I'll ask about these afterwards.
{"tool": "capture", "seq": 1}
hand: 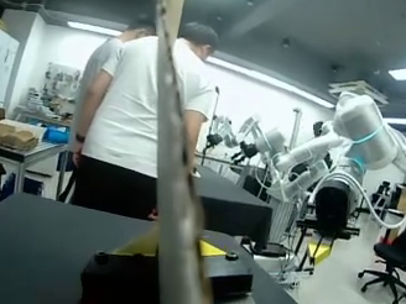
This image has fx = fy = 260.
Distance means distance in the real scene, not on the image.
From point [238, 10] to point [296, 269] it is three hundred eighty-five centimetres.
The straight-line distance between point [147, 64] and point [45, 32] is four hundred thirty-four centimetres.
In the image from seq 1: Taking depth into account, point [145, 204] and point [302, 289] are one hundred sixty-eight centimetres apart.
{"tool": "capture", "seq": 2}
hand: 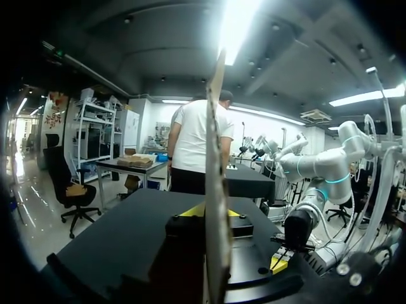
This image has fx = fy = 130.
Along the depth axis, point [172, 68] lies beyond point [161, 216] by two hundred eighty-two centimetres.
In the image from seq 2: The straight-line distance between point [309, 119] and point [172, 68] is five hundred forty-five centimetres.
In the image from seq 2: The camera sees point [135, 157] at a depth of one hundred fifty-three centimetres.
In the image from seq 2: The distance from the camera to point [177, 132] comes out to one hundred eight centimetres.
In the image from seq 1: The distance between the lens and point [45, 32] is three hundred eighty-eight centimetres.
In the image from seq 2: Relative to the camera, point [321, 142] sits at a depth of four hundred seventeen centimetres.
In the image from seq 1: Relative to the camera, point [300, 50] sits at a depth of four hundred eighty-seven centimetres.
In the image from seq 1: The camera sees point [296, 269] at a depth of two hundred ten centimetres.
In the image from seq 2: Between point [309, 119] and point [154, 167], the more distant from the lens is point [309, 119].
